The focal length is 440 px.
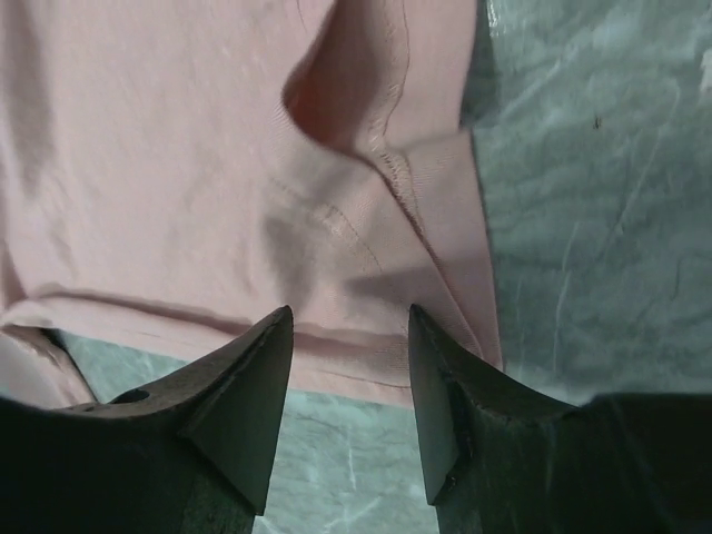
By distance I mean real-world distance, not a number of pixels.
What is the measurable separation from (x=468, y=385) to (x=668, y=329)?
6.5 cm

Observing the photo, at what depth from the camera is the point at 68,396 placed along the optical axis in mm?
378

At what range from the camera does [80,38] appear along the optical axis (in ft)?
0.572

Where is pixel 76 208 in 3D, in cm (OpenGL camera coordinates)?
(-15.8, 3.1, -23.7)

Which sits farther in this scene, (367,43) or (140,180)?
(140,180)

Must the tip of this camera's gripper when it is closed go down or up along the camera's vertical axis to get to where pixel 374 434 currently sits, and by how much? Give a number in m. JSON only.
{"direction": "down", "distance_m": 0.057}

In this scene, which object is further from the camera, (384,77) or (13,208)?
(13,208)

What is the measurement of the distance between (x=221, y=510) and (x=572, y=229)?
0.334ft

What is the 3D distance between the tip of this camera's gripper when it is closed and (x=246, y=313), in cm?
6.9

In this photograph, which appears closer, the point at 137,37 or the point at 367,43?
the point at 367,43

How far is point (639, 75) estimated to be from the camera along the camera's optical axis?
91 millimetres

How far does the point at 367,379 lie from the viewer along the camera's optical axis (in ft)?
0.570

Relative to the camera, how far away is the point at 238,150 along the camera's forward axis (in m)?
0.158

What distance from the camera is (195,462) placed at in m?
0.068

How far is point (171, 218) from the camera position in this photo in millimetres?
197

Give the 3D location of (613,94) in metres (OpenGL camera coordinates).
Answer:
(0.055, 0.037, -0.095)

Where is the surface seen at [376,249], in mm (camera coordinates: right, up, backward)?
(4, 5, -142)

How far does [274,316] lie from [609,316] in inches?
3.77

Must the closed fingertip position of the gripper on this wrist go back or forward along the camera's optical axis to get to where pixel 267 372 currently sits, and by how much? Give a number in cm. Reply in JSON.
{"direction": "back", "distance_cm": 3.6}

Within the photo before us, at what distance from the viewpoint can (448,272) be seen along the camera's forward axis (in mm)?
135

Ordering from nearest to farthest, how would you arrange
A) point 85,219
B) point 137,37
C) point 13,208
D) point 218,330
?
point 137,37 → point 218,330 → point 85,219 → point 13,208

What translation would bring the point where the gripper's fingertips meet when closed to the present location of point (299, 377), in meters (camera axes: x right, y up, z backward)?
(-0.023, -0.031, -0.044)

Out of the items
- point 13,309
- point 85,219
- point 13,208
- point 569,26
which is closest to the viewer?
point 569,26

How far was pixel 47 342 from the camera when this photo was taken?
1.159 ft

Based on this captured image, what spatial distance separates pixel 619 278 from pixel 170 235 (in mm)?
181

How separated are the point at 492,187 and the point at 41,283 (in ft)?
1.057

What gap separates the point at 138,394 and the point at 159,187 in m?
0.136
